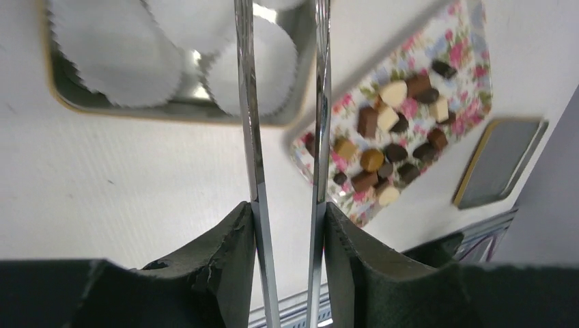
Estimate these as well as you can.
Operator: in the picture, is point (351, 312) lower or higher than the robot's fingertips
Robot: Point (351, 312) is lower in the picture.
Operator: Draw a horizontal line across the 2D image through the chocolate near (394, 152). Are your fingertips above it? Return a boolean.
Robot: False.
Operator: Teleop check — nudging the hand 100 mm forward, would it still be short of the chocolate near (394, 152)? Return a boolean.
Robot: True
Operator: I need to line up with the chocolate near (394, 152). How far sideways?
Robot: 141 mm right, approximately.
